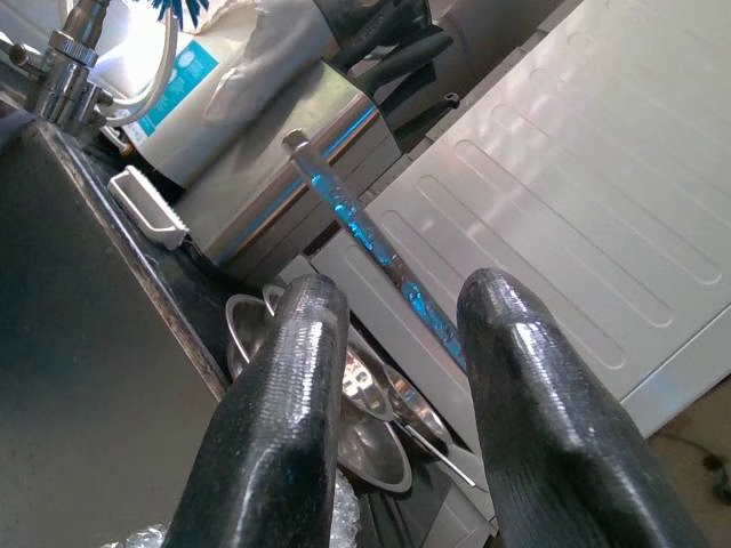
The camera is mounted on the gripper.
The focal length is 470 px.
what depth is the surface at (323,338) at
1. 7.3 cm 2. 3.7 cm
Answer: 1.
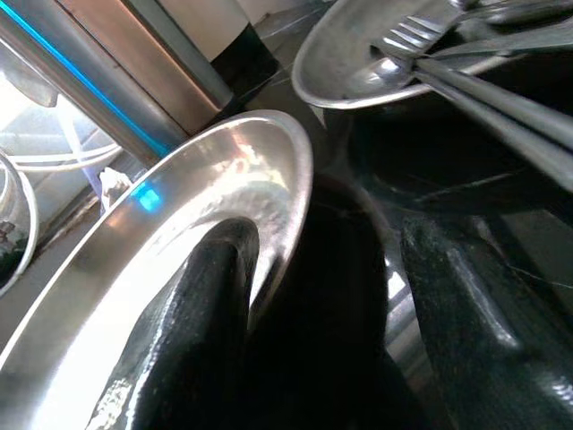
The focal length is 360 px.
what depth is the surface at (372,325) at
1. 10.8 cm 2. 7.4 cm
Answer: 1.
